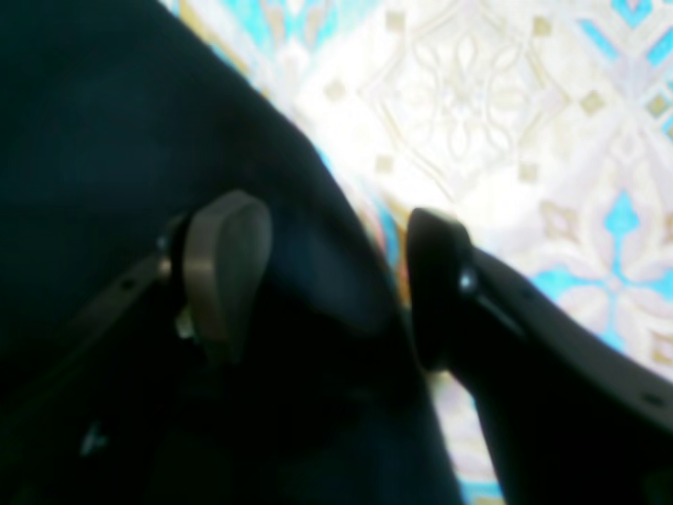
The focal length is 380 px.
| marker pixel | not in frame |
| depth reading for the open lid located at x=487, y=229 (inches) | open lid not visible |
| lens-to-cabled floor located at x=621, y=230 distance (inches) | not found |
